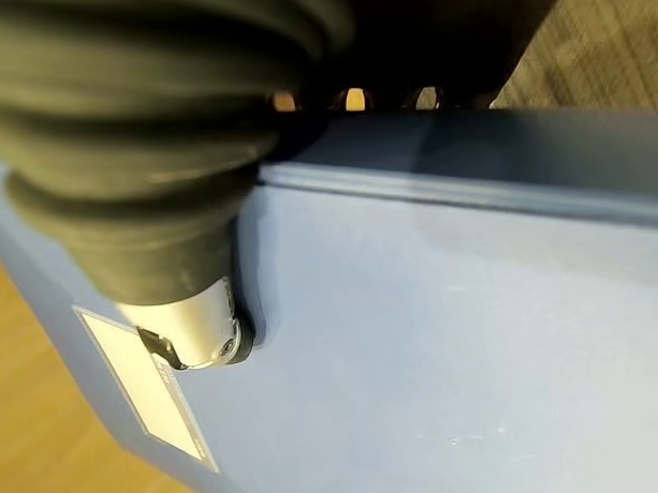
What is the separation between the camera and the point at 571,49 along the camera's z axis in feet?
1.746

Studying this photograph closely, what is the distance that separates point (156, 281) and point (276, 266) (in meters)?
0.025

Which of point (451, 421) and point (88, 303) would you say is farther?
point (88, 303)

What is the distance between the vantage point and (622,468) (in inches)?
2.54

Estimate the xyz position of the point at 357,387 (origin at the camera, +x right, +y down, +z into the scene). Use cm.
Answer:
(0.7, 3.6, 8.4)

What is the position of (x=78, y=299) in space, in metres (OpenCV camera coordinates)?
(-0.098, 0.021, 0.129)

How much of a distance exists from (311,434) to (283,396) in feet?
0.055

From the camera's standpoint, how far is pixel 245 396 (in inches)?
4.28

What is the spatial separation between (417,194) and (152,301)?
5.8 cm

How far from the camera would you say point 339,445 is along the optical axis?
0.099 m

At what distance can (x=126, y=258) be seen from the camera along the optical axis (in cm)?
6.4

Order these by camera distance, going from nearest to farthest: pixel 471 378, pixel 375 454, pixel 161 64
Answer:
pixel 161 64 < pixel 471 378 < pixel 375 454

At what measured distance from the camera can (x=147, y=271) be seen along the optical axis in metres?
0.067

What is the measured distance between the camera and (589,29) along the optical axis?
51.2 cm

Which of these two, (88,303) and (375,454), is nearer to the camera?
(375,454)

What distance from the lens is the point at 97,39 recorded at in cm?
4.3

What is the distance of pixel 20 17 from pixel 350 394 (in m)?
0.091

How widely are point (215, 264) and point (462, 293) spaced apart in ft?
0.166

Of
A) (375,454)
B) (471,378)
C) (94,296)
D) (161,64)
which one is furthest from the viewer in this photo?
(94,296)

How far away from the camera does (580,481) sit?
71 mm

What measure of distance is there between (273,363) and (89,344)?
101 mm

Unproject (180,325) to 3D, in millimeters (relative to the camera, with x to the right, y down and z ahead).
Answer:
(-34, 18, 76)

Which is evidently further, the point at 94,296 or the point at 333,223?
the point at 94,296
